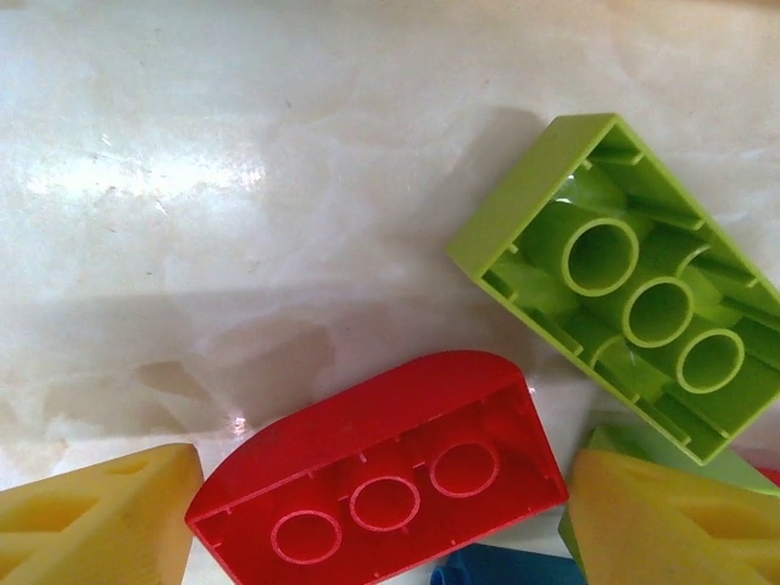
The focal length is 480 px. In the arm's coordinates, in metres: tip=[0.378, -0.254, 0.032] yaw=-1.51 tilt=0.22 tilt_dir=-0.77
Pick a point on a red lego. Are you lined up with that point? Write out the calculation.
Red lego: pixel (390, 469)
Where the gripper would land: (386, 471)
Error right in the image ≈ -0.002 m
Error up in the image ≈ 0.008 m
Image right, in the arm's axes = (cos(yaw), sin(yaw)) = (cos(-1.51), sin(-1.51)) = (0.061, -0.998)
Image up, in the arm's axes = (-sin(yaw), cos(yaw)) = (0.998, 0.061)
Move = error right · image right + error up · image up = -0.002 · (0.061, -0.998) + 0.008 · (0.998, 0.061) = (0.008, 0.002) m
Target = tip + move = (0.378, -0.254) + (0.008, 0.002) = (0.386, -0.252) m
Length of the move = √(0.008² + 0.002²) = 0.008 m
Lined up (within 0.02 m)? 0.008 < 0.02, so yes
